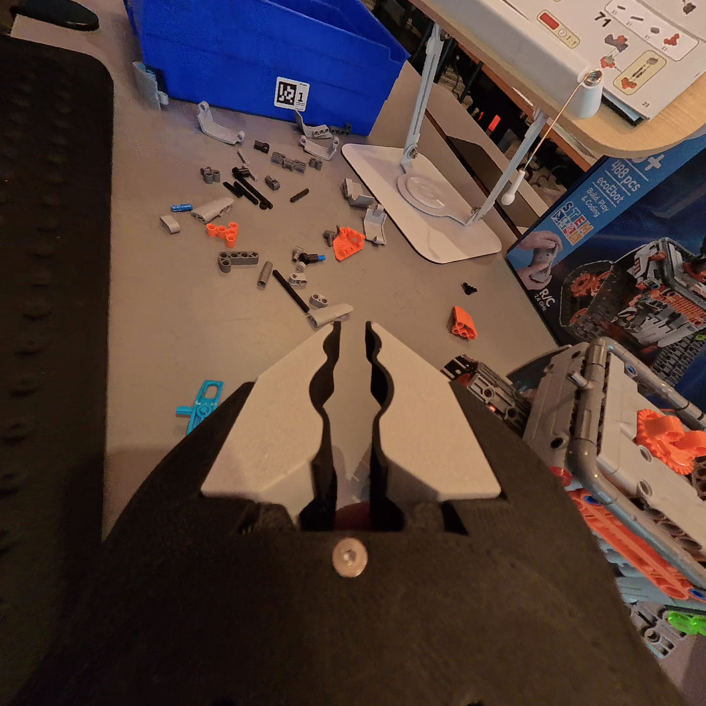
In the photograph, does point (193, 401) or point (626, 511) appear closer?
point (626, 511)

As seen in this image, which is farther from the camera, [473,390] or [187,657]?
[473,390]

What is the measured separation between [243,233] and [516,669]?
0.294 metres

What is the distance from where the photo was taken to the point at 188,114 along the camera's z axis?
1.056 feet

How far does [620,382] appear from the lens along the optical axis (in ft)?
0.458

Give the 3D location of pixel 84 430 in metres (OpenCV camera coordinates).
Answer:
(-0.131, 0.038, 0.145)

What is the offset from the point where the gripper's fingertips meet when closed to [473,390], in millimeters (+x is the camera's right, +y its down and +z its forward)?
(64, 35, 6)

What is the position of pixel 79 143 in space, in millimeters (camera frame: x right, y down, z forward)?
(-207, -159, 225)

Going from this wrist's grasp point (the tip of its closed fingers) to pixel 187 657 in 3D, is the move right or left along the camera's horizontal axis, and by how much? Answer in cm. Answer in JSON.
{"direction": "left", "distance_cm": 2.3}

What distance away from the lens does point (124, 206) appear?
0.765 ft

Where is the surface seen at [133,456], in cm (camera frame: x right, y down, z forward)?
(-11.6, 5.5, 15.6)

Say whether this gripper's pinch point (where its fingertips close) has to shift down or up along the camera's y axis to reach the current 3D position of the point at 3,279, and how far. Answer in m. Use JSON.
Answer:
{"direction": "up", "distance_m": 0.024}

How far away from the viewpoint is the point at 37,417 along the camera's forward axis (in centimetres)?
13.5

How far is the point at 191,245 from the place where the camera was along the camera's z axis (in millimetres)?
237

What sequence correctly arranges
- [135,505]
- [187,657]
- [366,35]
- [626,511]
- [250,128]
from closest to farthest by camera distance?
[187,657]
[135,505]
[626,511]
[250,128]
[366,35]

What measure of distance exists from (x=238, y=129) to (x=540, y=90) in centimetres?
30.5

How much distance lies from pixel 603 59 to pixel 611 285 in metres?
0.186

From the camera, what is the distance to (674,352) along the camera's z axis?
0.850 ft

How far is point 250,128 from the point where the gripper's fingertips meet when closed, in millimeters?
343

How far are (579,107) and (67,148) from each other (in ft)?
1.284

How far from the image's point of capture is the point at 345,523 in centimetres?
17.2

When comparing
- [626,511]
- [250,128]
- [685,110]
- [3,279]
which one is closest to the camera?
[626,511]

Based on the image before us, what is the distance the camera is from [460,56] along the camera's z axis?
198.3 cm

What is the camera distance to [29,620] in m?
0.107

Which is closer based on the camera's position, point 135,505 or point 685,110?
point 135,505

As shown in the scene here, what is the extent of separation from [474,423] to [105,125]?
1.202 feet

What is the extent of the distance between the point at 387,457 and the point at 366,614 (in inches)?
1.23
